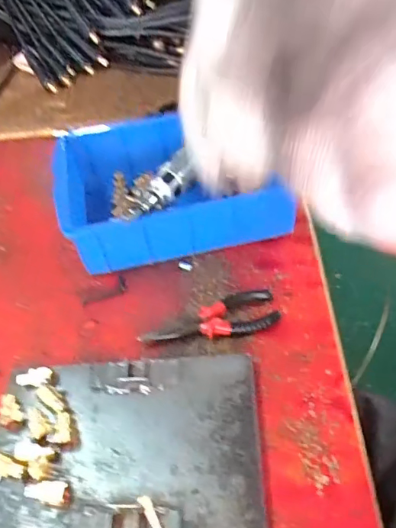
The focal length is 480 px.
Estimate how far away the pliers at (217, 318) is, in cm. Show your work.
Opposite edges: (138, 339), (278, 311)
Real size across the view ≈ 16.2 cm
Apparent size = √((278 − 138)² + (339 − 311)²) = 143 px
Depth = focal length × real size / apparent size = 480 × 16.2 / 143 = 54.4 cm
